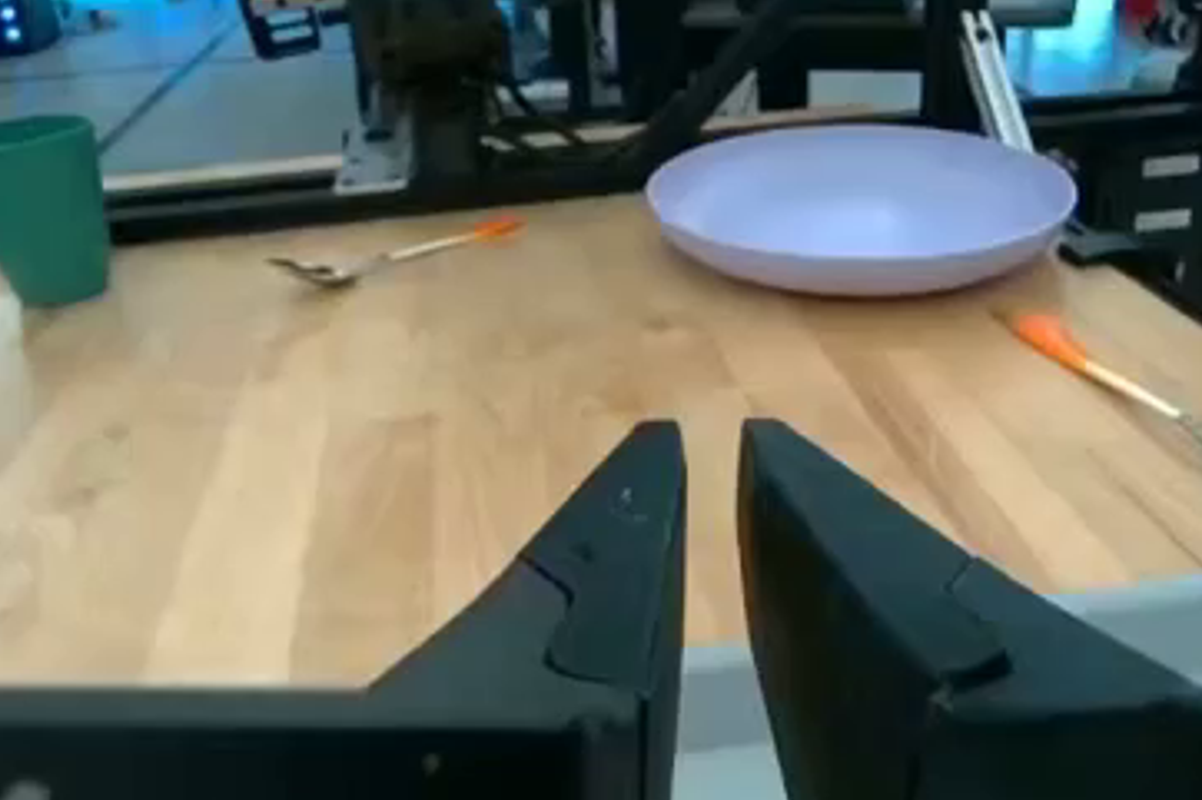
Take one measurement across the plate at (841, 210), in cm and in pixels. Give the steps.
Real size ≈ 24.2 cm
Edges: (655, 209), (1070, 209)
Size in the image = 1070 − 655 = 415 px
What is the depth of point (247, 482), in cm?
45.3
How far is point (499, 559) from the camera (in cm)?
39.4
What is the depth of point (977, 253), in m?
0.56
